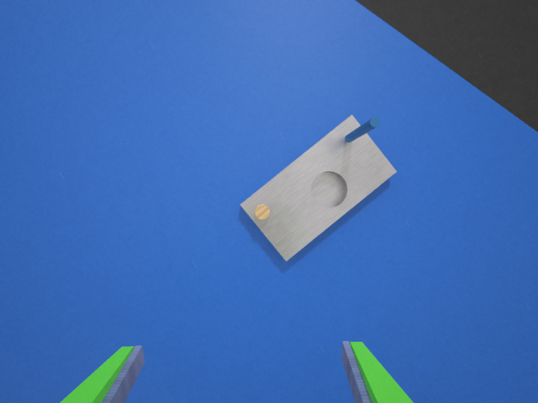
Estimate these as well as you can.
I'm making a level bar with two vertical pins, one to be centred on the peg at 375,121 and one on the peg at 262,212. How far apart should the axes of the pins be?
0.114 meters
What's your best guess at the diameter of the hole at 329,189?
0.037 meters
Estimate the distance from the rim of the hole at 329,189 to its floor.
0.014 meters
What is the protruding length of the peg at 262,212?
0.011 meters
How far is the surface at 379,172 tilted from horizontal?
0°
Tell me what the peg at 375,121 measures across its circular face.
0.008 meters
